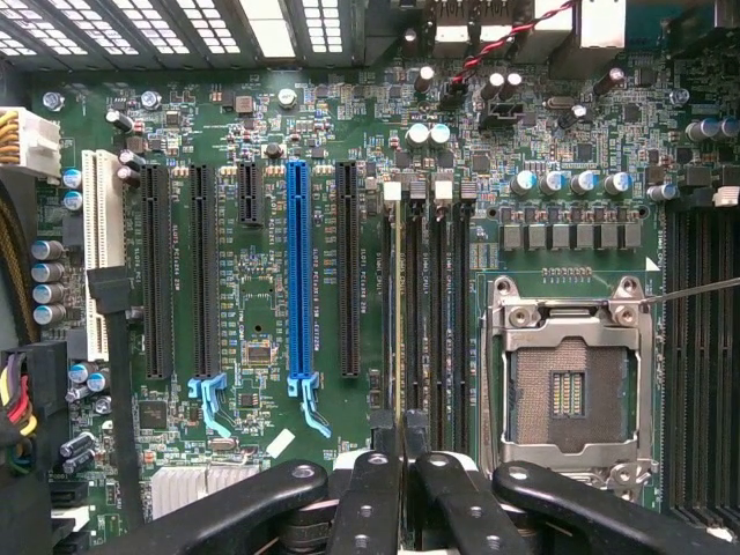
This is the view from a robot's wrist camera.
pixel (601, 227) distance from lens (mm) ... 195
depth at pixel (43, 368) (mm) ... 184
pixel (694, 399) distance to camera (mm) ... 201
pixel (663, 400) camera range (mm) ... 203
depth at pixel (72, 183) (mm) ... 189
pixel (356, 172) z-depth (mm) ... 192
line length pixel (601, 227) to pixel (356, 172) (mm) ... 108
pixel (665, 458) camera depth (mm) ... 203
